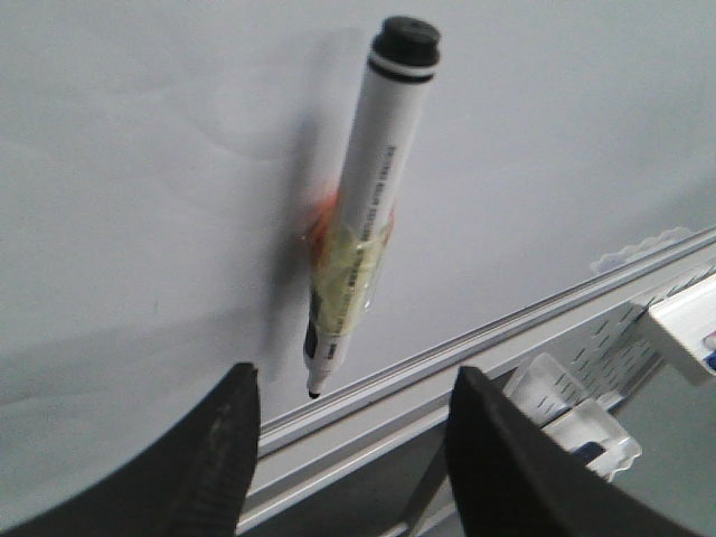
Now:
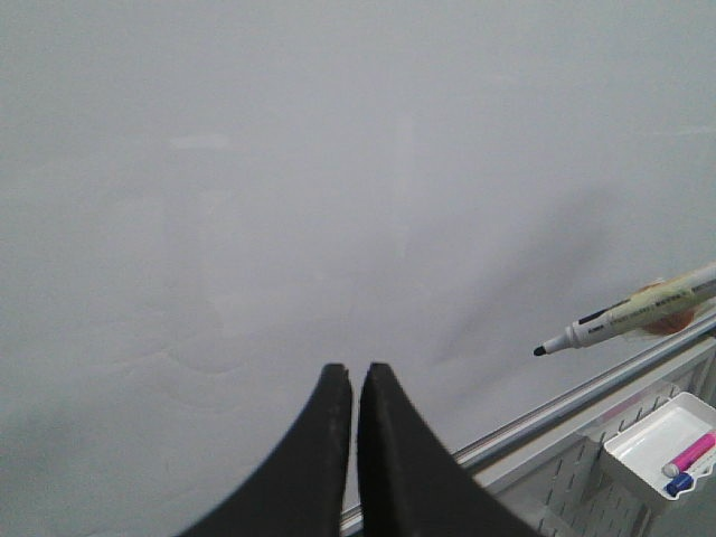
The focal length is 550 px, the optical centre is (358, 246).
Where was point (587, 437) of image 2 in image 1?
[639, 299]
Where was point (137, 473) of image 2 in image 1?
[105, 314]
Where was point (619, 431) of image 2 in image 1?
[666, 296]
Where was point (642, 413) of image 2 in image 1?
[693, 281]
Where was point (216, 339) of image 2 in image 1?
[259, 93]
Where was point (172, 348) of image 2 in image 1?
[173, 94]
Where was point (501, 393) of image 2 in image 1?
[600, 244]
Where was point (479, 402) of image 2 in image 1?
[574, 252]
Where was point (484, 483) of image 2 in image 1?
[537, 342]
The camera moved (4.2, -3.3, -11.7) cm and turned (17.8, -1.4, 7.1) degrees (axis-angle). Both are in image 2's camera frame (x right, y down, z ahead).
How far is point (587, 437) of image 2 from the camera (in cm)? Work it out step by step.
Same point in image 1: (639, 299)
Lens distortion: small
Corrected for the turn = (639, 299) rotated by (-17.8, 1.4, -7.1) degrees = (694, 444)
Shift in x = 694 − 587 = 107 px
Pixels from centre = 694 − 358 = 336 px
Depth = (focal length × move right − pixels from centre × move ahead) ÷ shift = (550 × 4.2 − 336 × (-11.7)) ÷ 107 = (2310 − (-3931.2)) ÷ 107 = 6241.2 ÷ 107 = 58.3 cm
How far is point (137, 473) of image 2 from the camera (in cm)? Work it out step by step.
Same point in image 1: (105, 314)
Lens distortion: small
Corrected for the turn = (105, 314) rotated by (-17.8, 1.4, -7.1) degrees = (119, 533)
Shift in y = 533 − 473 = 60 px
Pixels from centre = 533 − 246 = 287 px
Depth = (focal length × move down − pixels from centre × move ahead) ÷ shift = (550 × (-3.3) − 287 × (-11.7)) ÷ 60 = (-1815 − (-3357.9)) ÷ 60 = 1542.9 ÷ 60 = 25.7 cm
